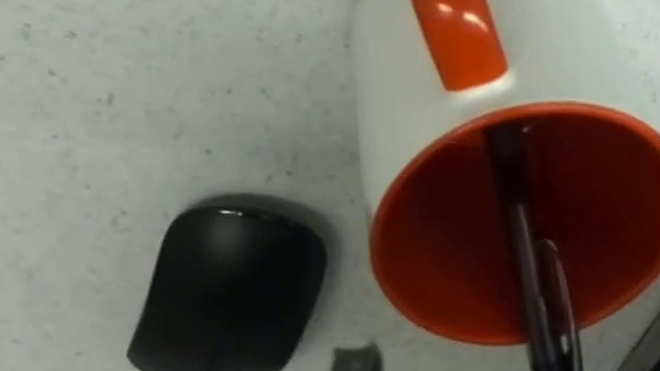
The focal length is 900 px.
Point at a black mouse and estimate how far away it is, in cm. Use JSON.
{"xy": [230, 294], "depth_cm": 34.2}
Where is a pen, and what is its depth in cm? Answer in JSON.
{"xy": [530, 283], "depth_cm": 25.3}
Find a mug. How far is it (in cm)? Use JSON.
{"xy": [548, 11], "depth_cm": 23.0}
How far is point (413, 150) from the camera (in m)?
0.206
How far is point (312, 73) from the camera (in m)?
0.300
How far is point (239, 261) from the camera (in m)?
0.333
